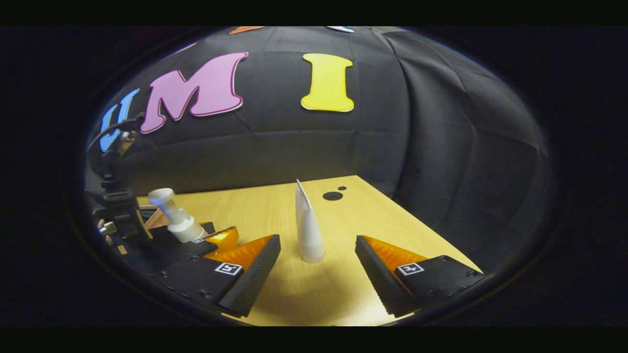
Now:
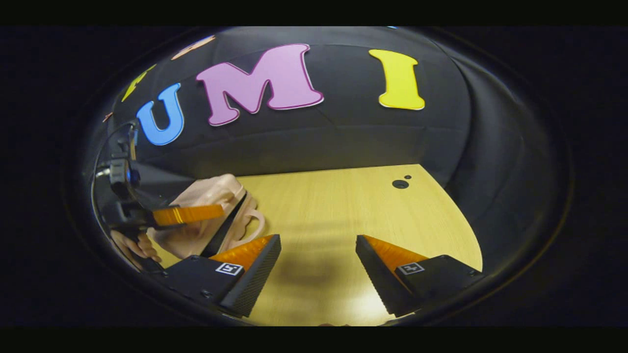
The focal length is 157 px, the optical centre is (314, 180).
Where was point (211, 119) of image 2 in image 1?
[142, 127]
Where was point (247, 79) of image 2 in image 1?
[182, 86]
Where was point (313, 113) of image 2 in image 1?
[231, 119]
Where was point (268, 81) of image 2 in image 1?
[197, 87]
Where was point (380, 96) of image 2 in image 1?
[303, 98]
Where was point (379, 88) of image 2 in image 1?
[303, 91]
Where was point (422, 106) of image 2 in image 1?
[351, 107]
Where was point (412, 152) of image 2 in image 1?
[346, 162]
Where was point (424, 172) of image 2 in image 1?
[364, 183]
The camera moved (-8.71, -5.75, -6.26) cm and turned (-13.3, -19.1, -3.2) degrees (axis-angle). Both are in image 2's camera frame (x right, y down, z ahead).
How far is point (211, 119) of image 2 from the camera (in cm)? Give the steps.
In image 1: (142, 127)
Lens distortion: too large to triangulate
Estimated depth: about 38.8 cm
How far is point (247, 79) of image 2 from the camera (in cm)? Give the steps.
In image 1: (182, 86)
Lens distortion: too large to triangulate
Estimated depth: about 32.0 cm
